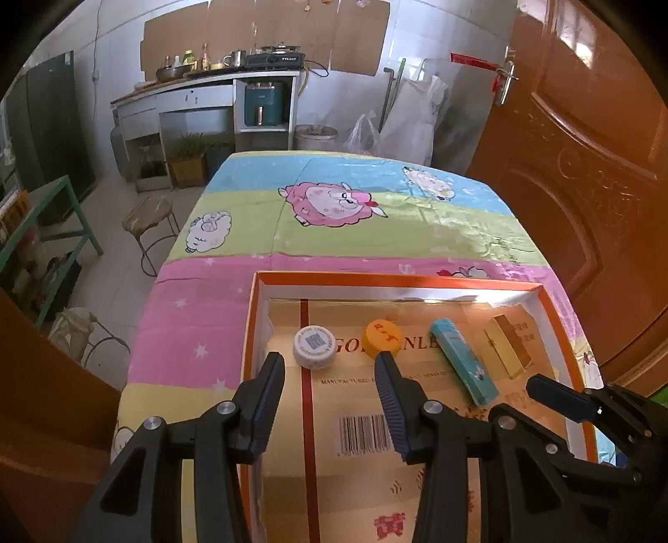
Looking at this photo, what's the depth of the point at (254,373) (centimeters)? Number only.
15.3
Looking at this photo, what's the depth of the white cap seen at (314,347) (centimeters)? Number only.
16.9
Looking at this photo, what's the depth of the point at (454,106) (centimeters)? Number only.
106.1
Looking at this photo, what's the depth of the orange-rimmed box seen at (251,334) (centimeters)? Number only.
15.7
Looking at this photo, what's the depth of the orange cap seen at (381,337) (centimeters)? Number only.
18.1
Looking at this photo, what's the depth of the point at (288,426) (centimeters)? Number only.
14.0
